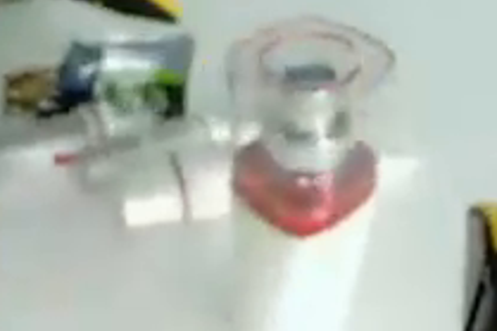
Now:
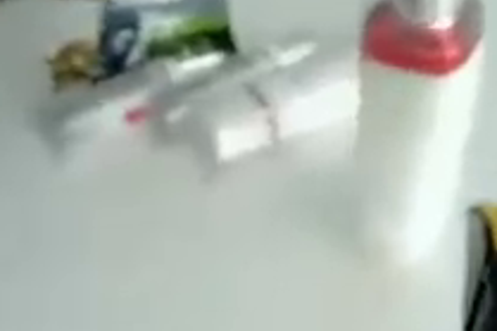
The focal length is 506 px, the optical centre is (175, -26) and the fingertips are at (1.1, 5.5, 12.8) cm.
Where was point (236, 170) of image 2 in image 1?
[148, 239]
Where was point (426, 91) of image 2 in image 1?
[286, 246]
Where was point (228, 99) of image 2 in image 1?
[150, 165]
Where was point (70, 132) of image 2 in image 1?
[0, 164]
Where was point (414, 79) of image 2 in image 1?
[280, 234]
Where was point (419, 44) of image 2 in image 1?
[287, 199]
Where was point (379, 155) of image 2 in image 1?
[251, 291]
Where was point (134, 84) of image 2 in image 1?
[71, 127]
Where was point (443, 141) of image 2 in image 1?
[308, 294]
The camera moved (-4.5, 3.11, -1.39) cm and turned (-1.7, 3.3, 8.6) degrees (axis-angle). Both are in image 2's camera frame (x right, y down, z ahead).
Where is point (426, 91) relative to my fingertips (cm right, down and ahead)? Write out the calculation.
In image 1: (286, 246)
Lens distortion: too large to triangulate
Estimated depth ≈ 14.5 cm
Right of the camera ≈ 8.1 cm
Down from the camera ≈ 3.8 cm
From the fingertips = (right, down, depth) − fingertips = (8.1, 3.8, 14.5) − (1.1, 5.5, 12.8) = (7.0, -1.7, 1.7) cm
Between the fingers? no
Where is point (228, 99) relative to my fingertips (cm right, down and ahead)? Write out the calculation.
In image 1: (150, 165)
Lens distortion: small
Corrected for the turn = (150, 165) rotated by (1.7, -3.3, -8.6) degrees = (149, 152)
Shift in x = 149 − 228 = -79 px
Pixels from centre = 149 − 175 = -26 px
Depth = (focal length × move right − pixels from centre × move ahead) / shift = (506 × (-4.5) − (-26) × (-1.39)) / (-79) = (-2277 − 36.14) / (-79) = -2313.14 / (-79) = 29.3 cm
Right of the camera ≈ 3.2 cm
Down from the camera ≈ 7.5 cm
From the fingertips = (right, down, depth) − fingertips = (3.2, 7.5, 29.3) − (1.1, 5.5, 12.8) = (2.1, 2.0, 16.5) cm
Between the fingers? no
